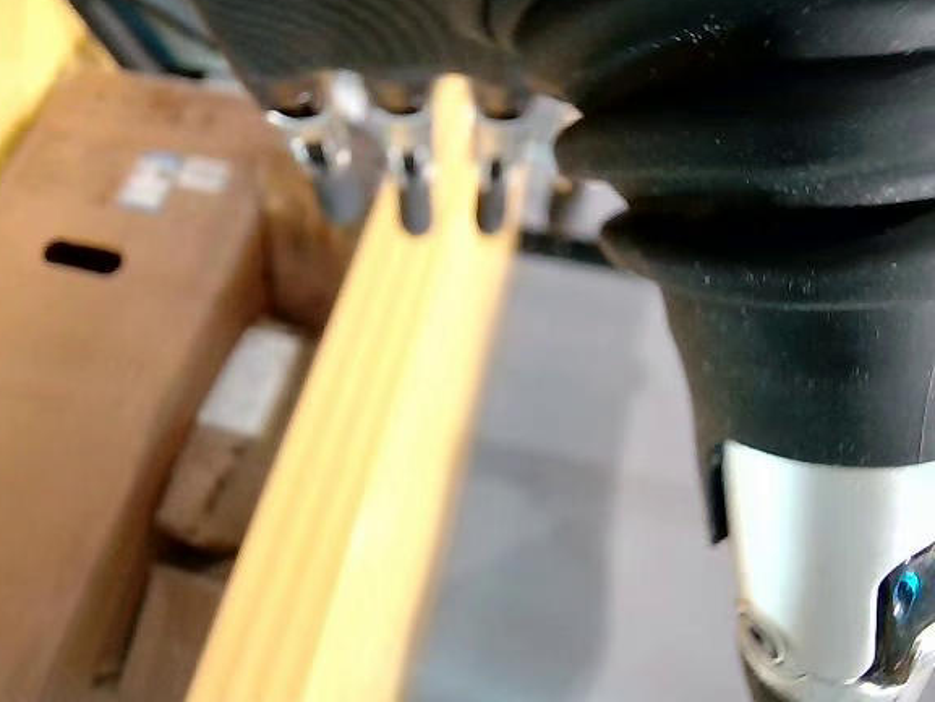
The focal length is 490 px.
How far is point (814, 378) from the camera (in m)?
0.053
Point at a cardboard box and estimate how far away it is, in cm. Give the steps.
Position in the image: (224, 466)
Opposite edges: (192, 546), (277, 326)
Size in pixels = √((277 - 192)² + (546 - 326)²) = 236 px
True size ≈ 20.9 cm
Distance = focal length × true size / size in pixels = 490 × 20.9 / 236 = 43.4 cm
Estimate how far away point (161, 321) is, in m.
0.440
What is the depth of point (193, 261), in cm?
45.8
